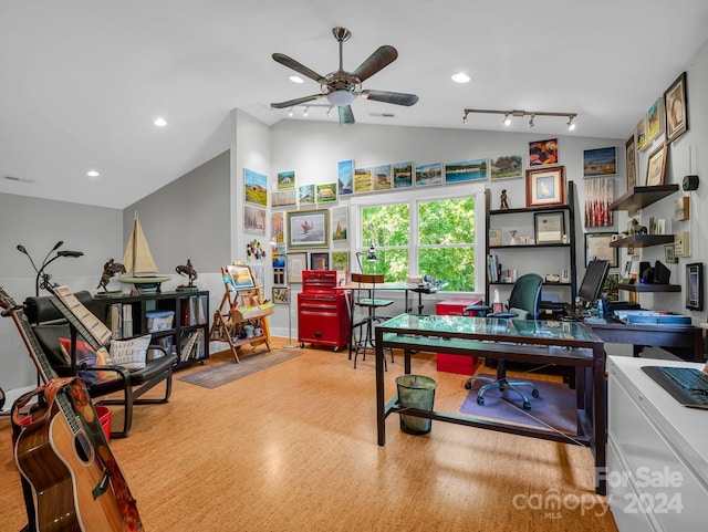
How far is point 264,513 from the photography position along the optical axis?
68.9 inches

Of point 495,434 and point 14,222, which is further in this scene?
point 14,222

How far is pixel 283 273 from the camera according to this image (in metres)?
6.12

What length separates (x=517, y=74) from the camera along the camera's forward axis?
3.01m

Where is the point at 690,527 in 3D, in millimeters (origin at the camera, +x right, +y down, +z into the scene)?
(880, 682, 931)

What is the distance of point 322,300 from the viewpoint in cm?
509

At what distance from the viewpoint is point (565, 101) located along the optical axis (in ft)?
10.9

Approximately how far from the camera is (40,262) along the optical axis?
20.2 ft

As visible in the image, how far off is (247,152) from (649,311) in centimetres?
537

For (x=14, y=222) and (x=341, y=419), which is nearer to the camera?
(x=341, y=419)

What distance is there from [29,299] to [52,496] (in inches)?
88.3

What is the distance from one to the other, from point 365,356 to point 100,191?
5.77 meters

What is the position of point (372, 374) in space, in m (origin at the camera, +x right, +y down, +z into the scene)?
(0.20, 1.20, 3.96)

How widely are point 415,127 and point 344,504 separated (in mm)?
4699

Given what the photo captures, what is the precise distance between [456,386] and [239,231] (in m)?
3.78

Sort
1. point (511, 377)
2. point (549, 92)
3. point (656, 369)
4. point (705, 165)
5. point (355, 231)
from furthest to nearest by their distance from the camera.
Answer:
point (355, 231) > point (511, 377) > point (549, 92) > point (705, 165) > point (656, 369)

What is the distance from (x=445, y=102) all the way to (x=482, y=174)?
118 centimetres

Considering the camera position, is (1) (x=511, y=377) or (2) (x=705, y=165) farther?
(1) (x=511, y=377)

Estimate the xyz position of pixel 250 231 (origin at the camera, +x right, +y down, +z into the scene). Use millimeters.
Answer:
(-1647, -546, 5676)

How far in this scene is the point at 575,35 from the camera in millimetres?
2348

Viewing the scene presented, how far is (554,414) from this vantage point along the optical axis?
287cm

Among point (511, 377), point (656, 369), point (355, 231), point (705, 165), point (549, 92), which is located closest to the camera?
point (656, 369)

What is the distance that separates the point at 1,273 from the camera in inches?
227
